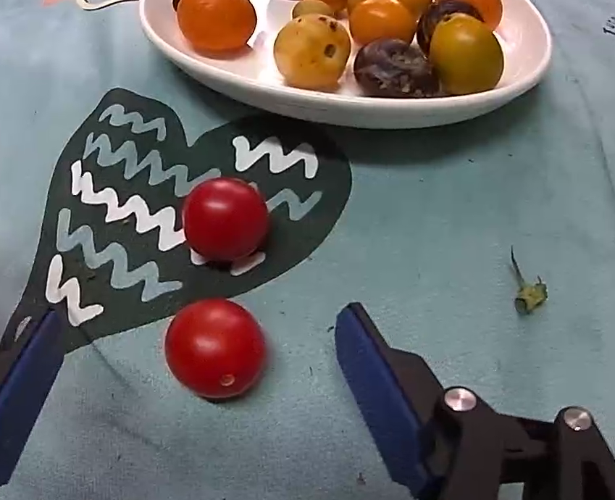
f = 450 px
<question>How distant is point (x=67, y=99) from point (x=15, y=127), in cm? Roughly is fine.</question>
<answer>4 cm</answer>
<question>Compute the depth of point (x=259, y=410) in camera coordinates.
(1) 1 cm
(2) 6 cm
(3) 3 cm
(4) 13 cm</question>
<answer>4</answer>
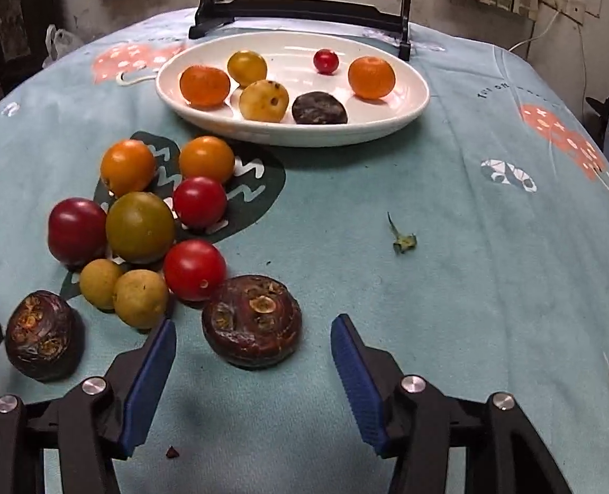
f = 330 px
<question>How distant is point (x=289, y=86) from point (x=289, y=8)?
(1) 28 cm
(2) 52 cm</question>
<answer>1</answer>
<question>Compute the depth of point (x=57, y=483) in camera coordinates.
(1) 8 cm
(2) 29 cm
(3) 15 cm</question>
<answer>1</answer>
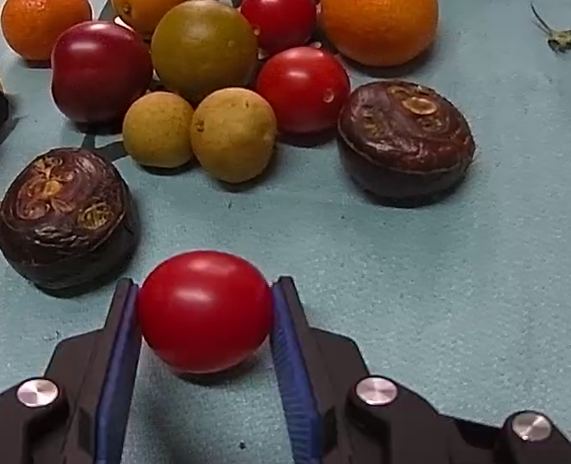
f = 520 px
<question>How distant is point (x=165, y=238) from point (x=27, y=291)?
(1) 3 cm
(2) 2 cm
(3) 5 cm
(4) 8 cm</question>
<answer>3</answer>
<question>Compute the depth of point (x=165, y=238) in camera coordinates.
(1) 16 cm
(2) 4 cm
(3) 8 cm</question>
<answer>1</answer>
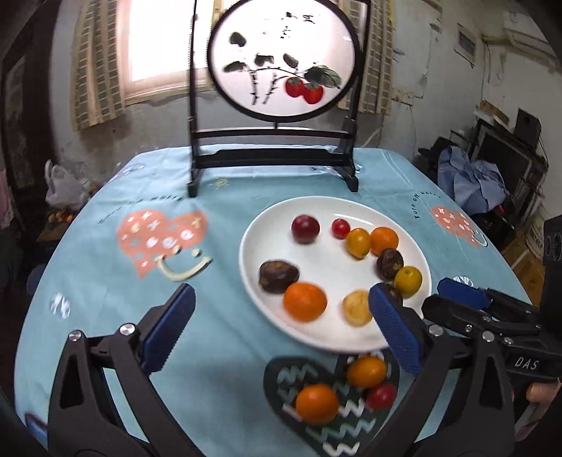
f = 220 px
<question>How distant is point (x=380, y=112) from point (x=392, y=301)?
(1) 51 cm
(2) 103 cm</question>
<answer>2</answer>
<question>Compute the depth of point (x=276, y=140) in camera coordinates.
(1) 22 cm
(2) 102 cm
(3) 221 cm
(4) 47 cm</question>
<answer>2</answer>
